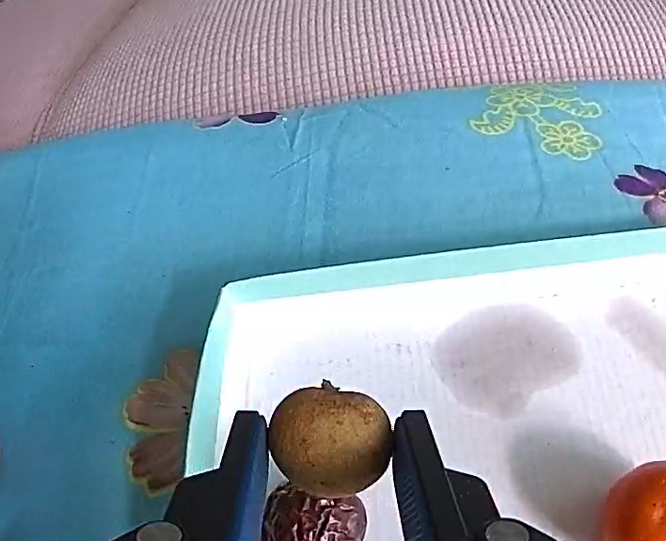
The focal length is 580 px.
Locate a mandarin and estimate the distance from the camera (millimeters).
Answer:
(658, 516), 143 millimeters

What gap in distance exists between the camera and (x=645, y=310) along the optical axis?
0.739 ft

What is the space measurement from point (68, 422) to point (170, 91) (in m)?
0.289

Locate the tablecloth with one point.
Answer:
(101, 236)

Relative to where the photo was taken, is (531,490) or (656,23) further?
(656,23)

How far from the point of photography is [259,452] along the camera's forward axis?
106 mm

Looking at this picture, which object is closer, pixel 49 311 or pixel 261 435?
pixel 261 435

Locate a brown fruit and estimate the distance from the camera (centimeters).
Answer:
[328,438], 11.3 centimeters

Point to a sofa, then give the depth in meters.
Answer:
[420,10], 0.422 meters

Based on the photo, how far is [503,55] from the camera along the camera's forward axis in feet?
1.287

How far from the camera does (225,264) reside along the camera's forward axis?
287 millimetres

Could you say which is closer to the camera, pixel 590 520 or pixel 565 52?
pixel 590 520

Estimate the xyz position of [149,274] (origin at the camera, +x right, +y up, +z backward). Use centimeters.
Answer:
(-9.6, -0.2, -29.2)

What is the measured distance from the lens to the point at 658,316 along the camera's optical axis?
8.73 inches

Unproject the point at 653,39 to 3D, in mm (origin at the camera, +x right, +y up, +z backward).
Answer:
(251, 182, -375)

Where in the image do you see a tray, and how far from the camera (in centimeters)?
[514,250], 22.4 centimeters

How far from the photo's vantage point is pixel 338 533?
16.8 cm

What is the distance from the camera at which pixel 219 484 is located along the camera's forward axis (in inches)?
3.60

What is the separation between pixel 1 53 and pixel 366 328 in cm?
60.5

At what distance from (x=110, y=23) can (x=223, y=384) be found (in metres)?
0.620

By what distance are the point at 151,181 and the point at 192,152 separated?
0.031 meters

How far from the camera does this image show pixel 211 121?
14.89 inches
